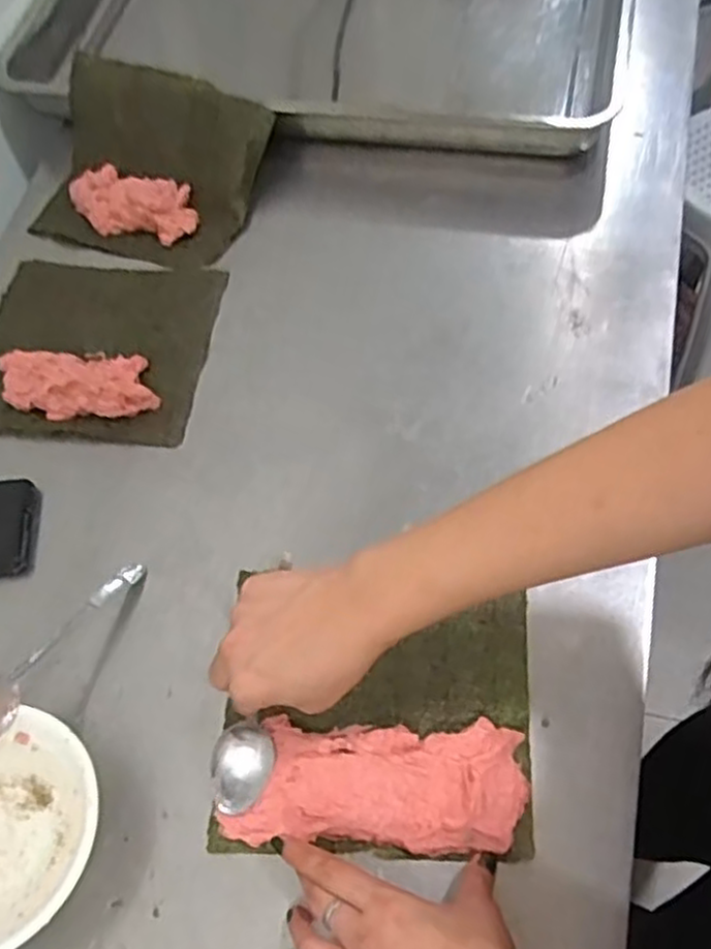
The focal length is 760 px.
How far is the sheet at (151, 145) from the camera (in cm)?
69.2
